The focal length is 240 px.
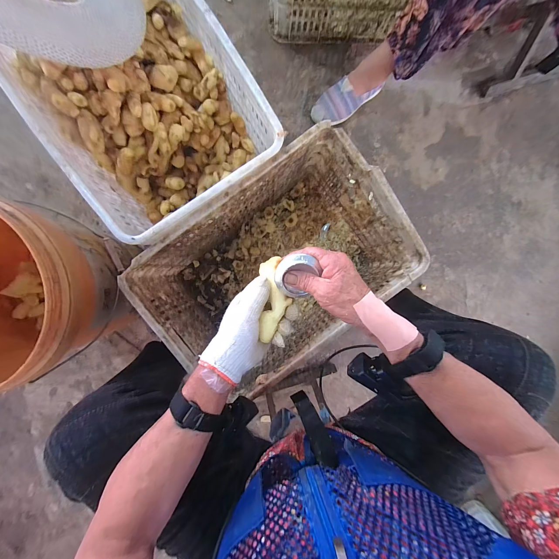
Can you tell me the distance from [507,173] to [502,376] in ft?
2.701

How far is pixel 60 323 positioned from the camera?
37.7 cm

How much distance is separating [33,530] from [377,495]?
44.06 inches

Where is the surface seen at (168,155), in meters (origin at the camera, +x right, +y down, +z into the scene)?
(-0.251, -0.280, 0.547)

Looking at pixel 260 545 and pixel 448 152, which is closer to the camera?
pixel 260 545

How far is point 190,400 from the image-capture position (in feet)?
0.945

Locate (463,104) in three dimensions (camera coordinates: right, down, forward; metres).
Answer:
(0.572, -0.543, 0.755)

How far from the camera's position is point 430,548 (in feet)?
0.659

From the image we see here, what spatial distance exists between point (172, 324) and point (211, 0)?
0.907m

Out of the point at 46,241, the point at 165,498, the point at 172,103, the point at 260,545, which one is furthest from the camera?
the point at 172,103

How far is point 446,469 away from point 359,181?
1.680 ft

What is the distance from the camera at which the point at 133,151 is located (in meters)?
0.529

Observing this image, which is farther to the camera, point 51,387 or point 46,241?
point 51,387

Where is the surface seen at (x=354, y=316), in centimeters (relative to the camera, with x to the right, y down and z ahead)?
(8.6, 4.2, 27.7)

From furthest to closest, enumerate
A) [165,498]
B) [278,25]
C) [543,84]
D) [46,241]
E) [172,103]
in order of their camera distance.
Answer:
[543,84], [278,25], [172,103], [46,241], [165,498]

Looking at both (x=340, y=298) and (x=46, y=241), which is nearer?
(x=340, y=298)

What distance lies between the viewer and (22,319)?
1.884ft

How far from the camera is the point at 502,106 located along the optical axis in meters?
0.769

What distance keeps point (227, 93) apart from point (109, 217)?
386 mm

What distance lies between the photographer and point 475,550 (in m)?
0.200

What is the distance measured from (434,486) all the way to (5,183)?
120.9 cm

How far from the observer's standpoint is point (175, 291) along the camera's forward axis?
63.3cm

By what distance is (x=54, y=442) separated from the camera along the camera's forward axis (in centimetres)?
27.7
